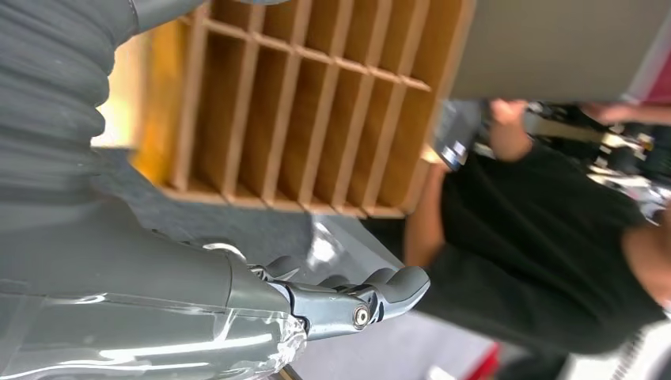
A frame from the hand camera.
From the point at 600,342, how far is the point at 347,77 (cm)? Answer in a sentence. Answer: The direct distance between the point at 600,342 and the point at 347,77 works out to 54.2cm.
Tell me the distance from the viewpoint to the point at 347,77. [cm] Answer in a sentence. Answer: The depth of the point at 347,77 is 21.2cm.
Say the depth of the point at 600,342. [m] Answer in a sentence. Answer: The depth of the point at 600,342 is 0.483m.
